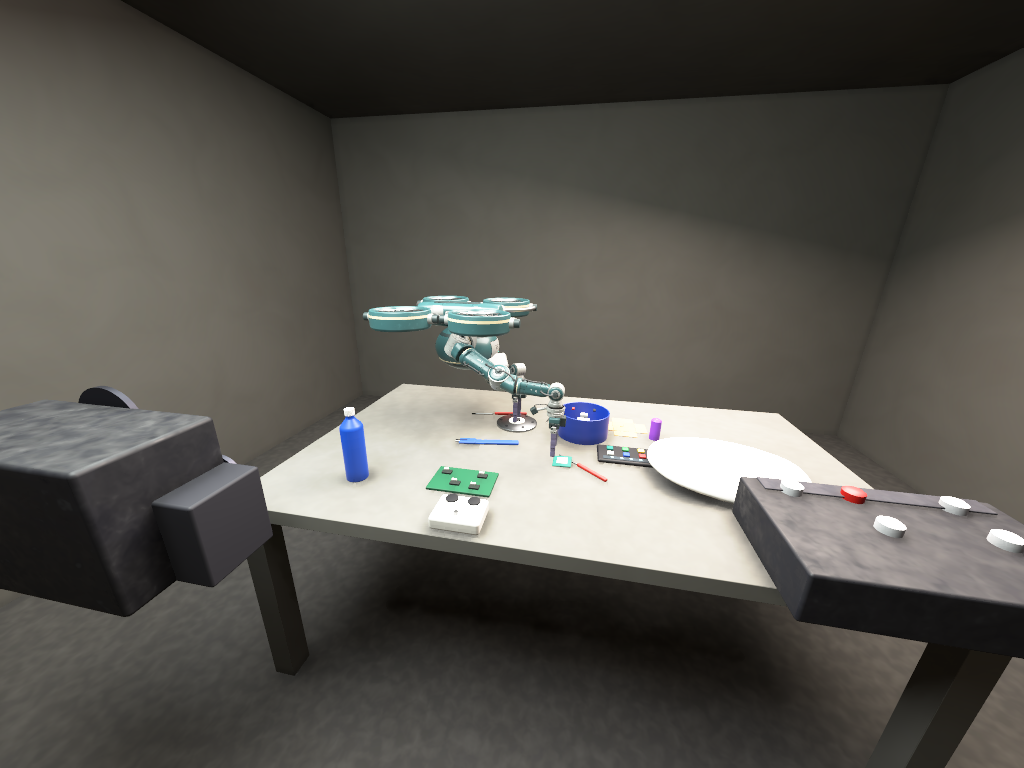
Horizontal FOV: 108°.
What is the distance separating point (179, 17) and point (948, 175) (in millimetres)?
4844

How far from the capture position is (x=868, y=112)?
269.7 centimetres

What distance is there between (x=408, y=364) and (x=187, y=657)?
2890 mm

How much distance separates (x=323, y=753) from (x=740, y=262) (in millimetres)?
3889

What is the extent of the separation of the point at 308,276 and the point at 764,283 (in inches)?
155.89

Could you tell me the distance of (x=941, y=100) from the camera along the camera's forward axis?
260.6 cm

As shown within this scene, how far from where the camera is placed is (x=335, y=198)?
11.654 ft

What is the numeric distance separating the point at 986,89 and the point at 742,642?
3644mm

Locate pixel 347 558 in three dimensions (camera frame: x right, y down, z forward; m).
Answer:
(-0.854, 0.906, 1.922)

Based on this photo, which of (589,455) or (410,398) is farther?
(410,398)

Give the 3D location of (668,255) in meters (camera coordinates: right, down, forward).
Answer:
(1.364, -1.120, 3.227)

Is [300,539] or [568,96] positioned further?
[568,96]

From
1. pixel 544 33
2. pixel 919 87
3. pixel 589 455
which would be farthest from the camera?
pixel 919 87

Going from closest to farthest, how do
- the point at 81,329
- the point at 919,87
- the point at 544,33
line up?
the point at 81,329 < the point at 544,33 < the point at 919,87

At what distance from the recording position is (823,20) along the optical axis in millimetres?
1934

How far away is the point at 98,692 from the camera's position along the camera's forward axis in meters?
1.32

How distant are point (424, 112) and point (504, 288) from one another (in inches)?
64.54

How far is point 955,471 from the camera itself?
234.0cm

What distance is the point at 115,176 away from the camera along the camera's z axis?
1.90 m

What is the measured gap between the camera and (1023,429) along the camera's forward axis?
2.00 meters

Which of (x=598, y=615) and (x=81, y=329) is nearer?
(x=598, y=615)

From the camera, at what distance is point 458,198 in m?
3.41

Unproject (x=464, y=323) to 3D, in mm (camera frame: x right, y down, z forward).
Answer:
(-166, -212, 1294)
